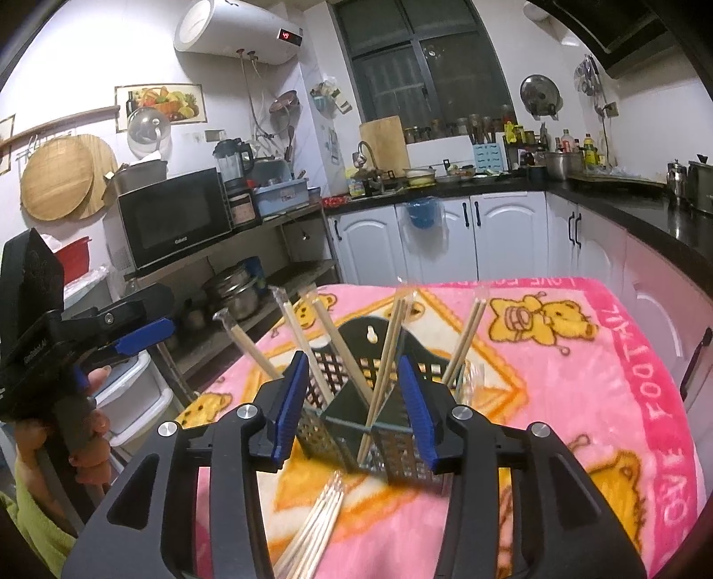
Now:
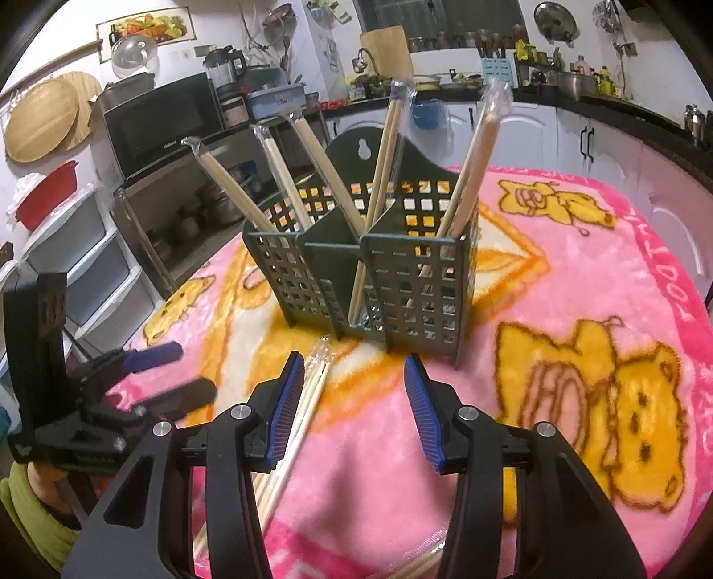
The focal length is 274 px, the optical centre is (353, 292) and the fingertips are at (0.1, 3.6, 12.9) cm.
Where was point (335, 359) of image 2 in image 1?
[348, 490]
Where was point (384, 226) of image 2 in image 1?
[388, 413]
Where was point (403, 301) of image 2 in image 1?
[400, 452]
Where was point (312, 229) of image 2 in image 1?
[331, 405]
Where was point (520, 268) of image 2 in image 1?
[502, 403]
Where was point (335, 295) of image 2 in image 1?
[347, 446]
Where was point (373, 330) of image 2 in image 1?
[377, 470]
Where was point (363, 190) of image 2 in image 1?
[370, 364]
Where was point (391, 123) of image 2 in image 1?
[394, 318]
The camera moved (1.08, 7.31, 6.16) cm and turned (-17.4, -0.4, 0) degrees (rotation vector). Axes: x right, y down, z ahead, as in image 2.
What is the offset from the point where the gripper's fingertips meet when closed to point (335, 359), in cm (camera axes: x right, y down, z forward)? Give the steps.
Match in image 1: (348, 490)
Lens distortion: too large to triangulate
Estimated depth ≈ 22.7 cm
Right of the camera = (x - centre x) × depth / focal length = (335 - 353) × 22.7 / 274 = -1.5 cm
Down from the camera = (y - centre y) × depth / focal length = (359 - 292) × 22.7 / 274 = 5.6 cm
Offset = (right, down, depth) - fingertips = (-1.5, 5.6, 22.7) - (0.1, 3.6, 12.9) = (-1.6, 2.0, 9.8) cm
Is that point where the fingertips would close? no
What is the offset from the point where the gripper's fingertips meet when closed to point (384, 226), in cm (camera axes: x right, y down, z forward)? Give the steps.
Match in image 1: (388, 413)
Lens distortion: too large to triangulate
Estimated depth ≈ 18.1 cm
Right of the camera = (x - centre x) × depth / focal length = (384 - 353) × 18.1 / 274 = 2.0 cm
Down from the camera = (y - centre y) × depth / focal length = (226 - 292) × 18.1 / 274 = -4.4 cm
Offset = (right, down, depth) - fingertips = (2.0, -4.4, 18.1) - (0.1, 3.6, 12.9) = (1.9, -8.0, 5.2) cm
Is that point where the fingertips would close? no
